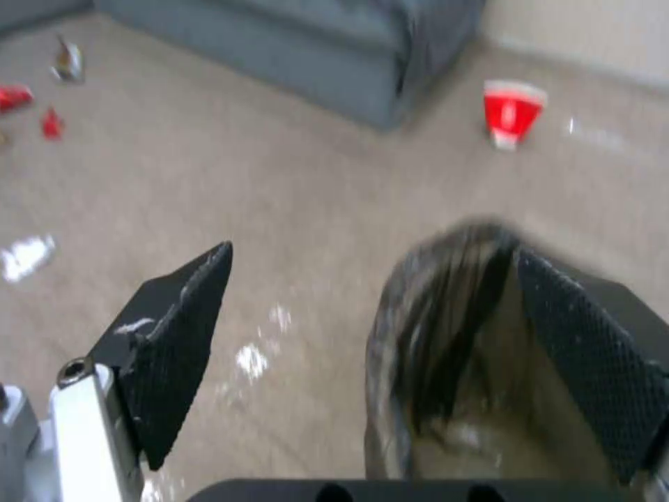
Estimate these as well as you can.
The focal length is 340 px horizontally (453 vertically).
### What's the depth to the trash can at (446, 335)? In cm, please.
About 36.7 centimeters.

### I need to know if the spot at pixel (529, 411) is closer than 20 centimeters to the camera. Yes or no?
No.

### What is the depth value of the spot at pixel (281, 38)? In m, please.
About 0.962 meters.

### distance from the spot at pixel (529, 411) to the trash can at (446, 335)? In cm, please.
About 12.9 centimeters.

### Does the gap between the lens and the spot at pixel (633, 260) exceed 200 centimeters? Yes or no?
No.

